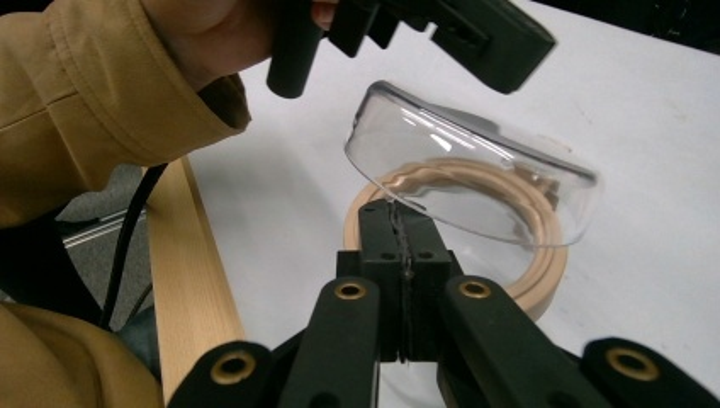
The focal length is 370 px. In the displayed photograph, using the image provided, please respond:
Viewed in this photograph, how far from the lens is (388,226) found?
92 mm

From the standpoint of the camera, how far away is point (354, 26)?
16.5cm

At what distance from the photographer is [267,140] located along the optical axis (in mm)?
341

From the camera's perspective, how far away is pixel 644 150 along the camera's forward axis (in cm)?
28.3

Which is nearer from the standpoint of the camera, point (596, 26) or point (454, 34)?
point (454, 34)

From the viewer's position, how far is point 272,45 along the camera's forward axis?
0.21m

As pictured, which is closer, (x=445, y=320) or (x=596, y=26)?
(x=445, y=320)

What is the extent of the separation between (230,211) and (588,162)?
10.87 inches

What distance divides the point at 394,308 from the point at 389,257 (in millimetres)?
11

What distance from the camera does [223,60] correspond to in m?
0.21

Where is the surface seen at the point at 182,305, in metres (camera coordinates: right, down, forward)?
(-0.120, 0.069, 0.248)

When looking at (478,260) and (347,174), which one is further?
(347,174)

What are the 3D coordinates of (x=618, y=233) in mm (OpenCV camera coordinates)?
(165, 19, 232)

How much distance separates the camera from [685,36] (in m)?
1.36

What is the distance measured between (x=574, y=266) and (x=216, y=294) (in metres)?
0.23

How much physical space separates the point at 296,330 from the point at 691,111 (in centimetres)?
36.4

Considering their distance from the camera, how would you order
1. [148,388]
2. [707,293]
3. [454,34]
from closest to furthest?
[454,34] < [707,293] < [148,388]

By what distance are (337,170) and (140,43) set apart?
6.26 inches

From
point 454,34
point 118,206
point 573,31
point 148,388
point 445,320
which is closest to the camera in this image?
point 445,320

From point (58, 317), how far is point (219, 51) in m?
0.22

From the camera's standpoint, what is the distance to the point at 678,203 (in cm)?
24.5

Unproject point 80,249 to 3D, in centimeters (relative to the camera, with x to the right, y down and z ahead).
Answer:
(-83.4, 13.6, 109.6)

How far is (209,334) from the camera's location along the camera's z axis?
231mm
